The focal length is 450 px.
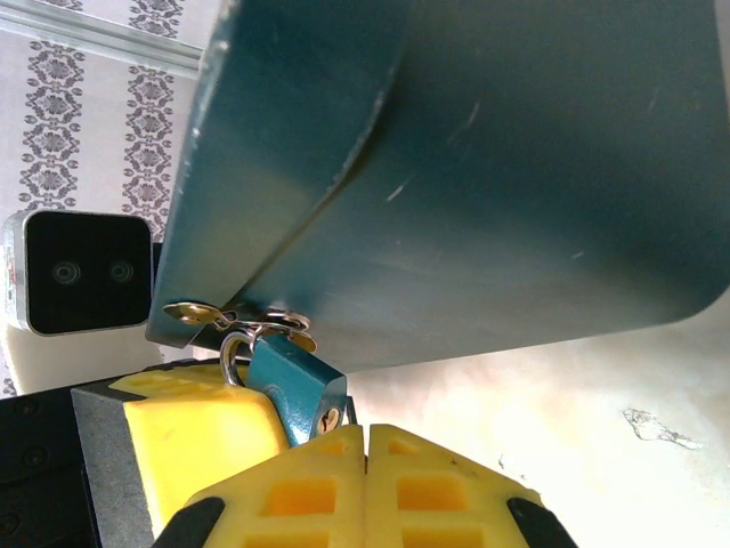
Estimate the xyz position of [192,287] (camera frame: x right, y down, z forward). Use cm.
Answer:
(-3.8, 0.2, 9.8)

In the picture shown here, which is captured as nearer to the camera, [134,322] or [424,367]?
[134,322]

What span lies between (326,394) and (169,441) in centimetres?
4.0

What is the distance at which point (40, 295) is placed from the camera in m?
0.14

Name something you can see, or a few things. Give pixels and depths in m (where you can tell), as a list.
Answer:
- padlock [294, 383]: 0.103 m
- box [478, 172]
- hasp [233, 314]: 0.114 m

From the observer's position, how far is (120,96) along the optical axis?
2.386 ft

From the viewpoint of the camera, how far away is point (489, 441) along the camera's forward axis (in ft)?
0.52

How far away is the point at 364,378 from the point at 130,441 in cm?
14.2

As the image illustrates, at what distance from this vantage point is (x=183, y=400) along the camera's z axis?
0.11m

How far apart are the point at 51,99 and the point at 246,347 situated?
0.77m

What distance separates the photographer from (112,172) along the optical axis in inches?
27.90

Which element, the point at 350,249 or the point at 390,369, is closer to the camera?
the point at 350,249

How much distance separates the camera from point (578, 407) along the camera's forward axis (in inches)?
5.14

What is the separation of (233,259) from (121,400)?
59mm

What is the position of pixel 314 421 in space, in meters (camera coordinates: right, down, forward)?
(-0.011, 0.032, 0.100)

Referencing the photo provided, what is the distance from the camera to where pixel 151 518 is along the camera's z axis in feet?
0.34

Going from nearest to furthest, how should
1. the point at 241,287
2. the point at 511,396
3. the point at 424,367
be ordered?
the point at 241,287, the point at 511,396, the point at 424,367

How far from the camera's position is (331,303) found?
0.10 meters
